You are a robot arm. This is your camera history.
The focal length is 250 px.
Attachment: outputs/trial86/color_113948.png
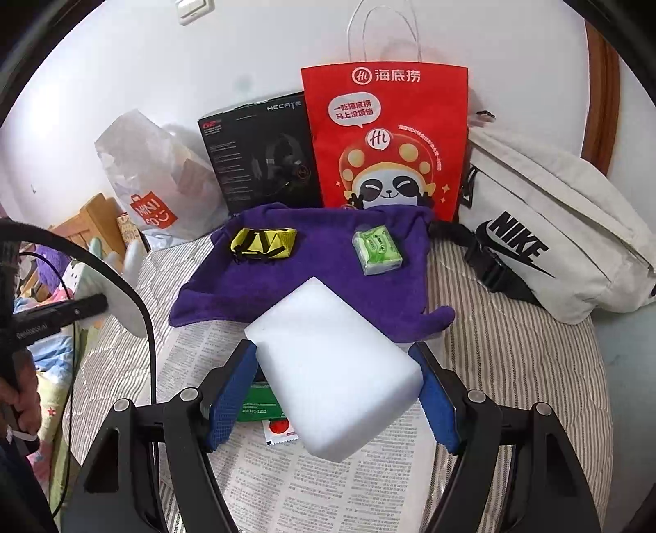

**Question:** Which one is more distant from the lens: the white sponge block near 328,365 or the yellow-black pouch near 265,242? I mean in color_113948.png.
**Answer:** yellow-black pouch

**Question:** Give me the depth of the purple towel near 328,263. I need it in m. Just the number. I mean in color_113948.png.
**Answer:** 0.374

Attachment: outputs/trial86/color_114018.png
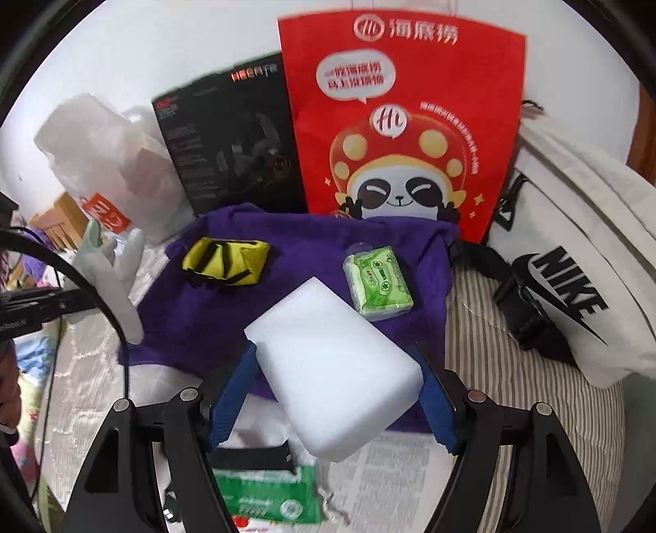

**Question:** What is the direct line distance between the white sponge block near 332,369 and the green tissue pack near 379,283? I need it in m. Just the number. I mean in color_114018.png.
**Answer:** 0.150

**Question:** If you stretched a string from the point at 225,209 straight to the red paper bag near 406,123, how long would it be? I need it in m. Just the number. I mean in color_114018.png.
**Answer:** 0.262

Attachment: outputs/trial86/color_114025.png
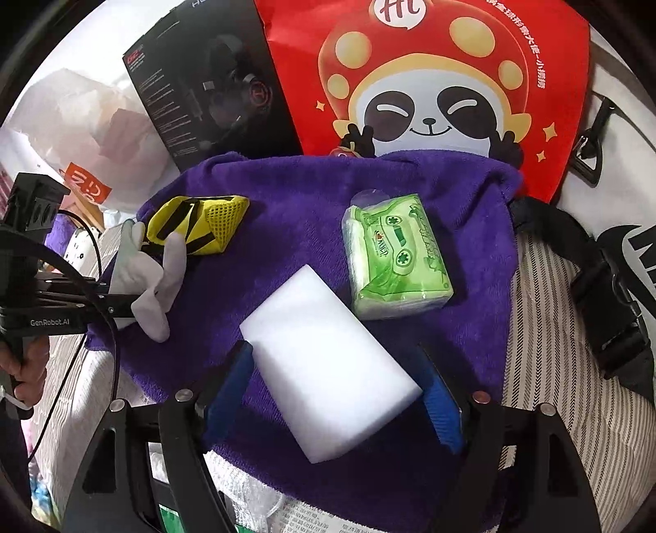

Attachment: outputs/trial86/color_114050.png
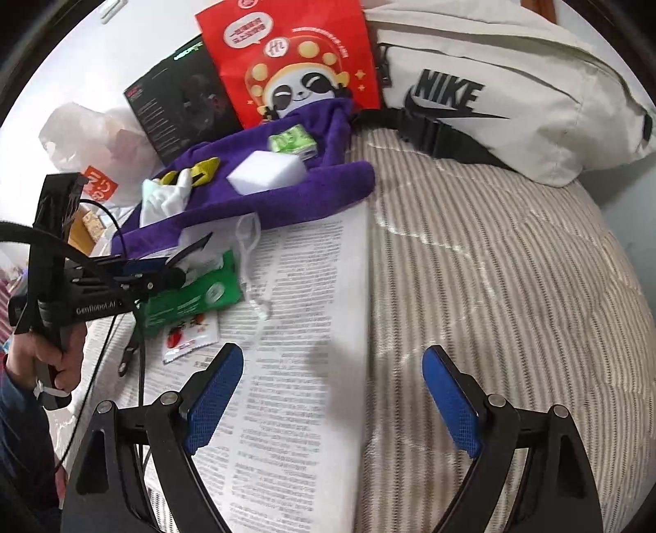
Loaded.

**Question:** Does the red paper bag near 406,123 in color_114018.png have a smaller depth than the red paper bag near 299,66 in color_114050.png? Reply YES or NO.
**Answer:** YES.

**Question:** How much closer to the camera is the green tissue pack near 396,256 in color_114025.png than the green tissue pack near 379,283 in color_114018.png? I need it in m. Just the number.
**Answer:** 0.107

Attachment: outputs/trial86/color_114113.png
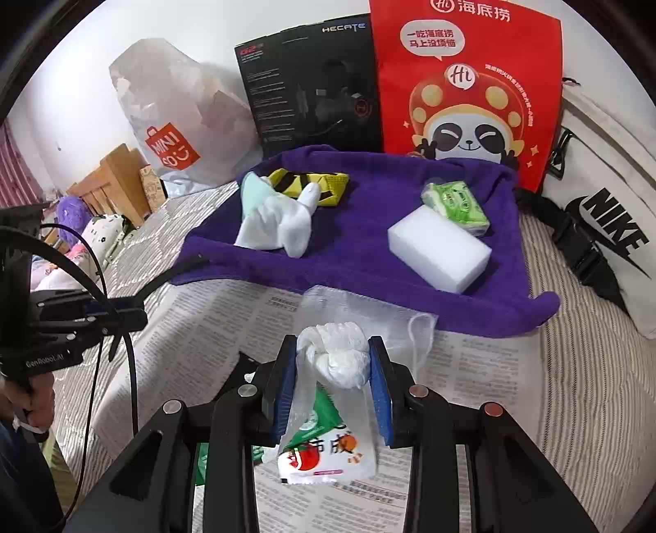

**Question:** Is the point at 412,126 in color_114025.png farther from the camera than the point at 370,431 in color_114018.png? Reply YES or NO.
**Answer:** YES.

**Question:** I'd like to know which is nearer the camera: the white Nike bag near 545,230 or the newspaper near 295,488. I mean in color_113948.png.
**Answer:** newspaper

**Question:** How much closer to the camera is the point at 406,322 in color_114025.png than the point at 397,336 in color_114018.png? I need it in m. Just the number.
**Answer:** 0.092

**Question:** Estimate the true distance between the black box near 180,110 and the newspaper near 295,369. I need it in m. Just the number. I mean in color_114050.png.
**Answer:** 0.458

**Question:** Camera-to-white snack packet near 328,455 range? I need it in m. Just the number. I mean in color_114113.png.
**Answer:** 0.134

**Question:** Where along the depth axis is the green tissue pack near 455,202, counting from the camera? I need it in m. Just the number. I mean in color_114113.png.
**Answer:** 0.230

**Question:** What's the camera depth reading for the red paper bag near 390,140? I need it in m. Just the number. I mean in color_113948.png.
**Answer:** 0.315

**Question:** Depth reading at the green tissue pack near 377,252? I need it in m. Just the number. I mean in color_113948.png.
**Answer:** 0.341

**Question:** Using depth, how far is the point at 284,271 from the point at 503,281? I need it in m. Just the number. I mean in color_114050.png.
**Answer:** 0.163

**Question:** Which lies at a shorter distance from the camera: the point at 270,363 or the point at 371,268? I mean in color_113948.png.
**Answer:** point at 270,363

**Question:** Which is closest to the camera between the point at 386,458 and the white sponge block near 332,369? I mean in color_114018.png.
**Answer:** white sponge block near 332,369

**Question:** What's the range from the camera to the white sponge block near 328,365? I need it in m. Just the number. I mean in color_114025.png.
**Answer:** 0.096

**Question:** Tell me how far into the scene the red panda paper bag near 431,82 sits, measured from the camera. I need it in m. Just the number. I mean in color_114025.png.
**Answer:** 0.115

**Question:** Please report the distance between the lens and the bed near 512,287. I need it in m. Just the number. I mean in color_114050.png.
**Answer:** 0.142

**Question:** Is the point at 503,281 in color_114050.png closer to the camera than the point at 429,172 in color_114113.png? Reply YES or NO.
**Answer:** YES.

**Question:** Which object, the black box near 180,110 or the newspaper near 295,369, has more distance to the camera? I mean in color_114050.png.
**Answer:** black box

